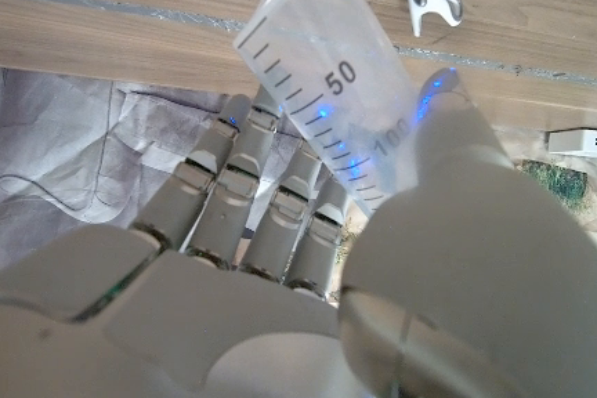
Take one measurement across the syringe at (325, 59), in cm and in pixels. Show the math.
True size ≈ 4.0 cm
Edges: (270, 92), (380, 28)
Size in pixels = √((380 − 270)² + (92 − 28)²) = 127 px
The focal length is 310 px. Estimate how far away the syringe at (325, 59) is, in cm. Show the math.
Distance = focal length × true size ÷ size in pixels = 310 × 4.0 ÷ 127 = 9.8 cm
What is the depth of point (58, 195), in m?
0.508
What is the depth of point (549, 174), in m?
0.710
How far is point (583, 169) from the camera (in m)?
0.732
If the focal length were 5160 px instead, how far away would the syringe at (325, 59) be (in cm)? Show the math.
Distance = focal length × true size ÷ size in pixels = 5160 × 4.0 ÷ 127 = 162.5 cm
